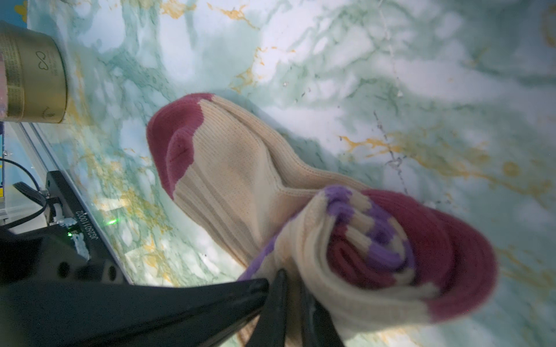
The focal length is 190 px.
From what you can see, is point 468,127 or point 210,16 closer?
point 468,127

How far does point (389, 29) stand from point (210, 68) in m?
0.106

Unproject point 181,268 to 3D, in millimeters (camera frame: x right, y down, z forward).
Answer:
(-98, 83, 171)

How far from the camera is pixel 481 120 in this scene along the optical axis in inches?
2.91

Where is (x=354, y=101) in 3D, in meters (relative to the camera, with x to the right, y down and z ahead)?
(0.029, -0.030, 0.093)

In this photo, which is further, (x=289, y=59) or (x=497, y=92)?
(x=289, y=59)

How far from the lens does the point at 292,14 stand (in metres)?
0.100

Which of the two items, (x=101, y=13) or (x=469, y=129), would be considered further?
(x=101, y=13)

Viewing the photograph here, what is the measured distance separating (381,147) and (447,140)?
0.080 feet

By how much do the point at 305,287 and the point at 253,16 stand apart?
0.432 feet

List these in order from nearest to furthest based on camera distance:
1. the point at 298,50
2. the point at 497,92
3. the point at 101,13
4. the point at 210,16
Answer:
the point at 497,92, the point at 298,50, the point at 210,16, the point at 101,13

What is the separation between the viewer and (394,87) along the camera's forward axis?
8.5 cm

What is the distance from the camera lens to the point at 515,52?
0.068 meters

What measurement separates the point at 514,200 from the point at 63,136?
1.370 feet

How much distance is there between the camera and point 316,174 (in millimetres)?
97

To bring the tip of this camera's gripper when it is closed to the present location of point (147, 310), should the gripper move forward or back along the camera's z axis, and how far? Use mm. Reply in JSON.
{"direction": "back", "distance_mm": 31}

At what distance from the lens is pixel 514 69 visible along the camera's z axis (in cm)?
6.8

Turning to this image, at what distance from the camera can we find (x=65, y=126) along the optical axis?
0.241 meters

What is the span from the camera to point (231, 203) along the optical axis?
0.119 meters

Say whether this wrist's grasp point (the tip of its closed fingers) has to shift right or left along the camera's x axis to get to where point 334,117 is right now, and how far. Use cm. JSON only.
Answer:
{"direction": "right", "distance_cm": 2.2}

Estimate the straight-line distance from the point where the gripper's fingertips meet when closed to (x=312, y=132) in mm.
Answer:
70

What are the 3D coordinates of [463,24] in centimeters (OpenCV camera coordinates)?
(6.4, -5.1, 7.3)

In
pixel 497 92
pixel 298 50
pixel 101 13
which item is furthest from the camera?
pixel 101 13

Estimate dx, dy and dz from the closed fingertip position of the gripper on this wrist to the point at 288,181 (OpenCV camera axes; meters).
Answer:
(-0.001, -0.044, 0.007)

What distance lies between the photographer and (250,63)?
0.375 feet

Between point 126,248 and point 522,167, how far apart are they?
31.2 centimetres

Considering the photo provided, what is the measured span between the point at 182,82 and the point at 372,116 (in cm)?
13.3
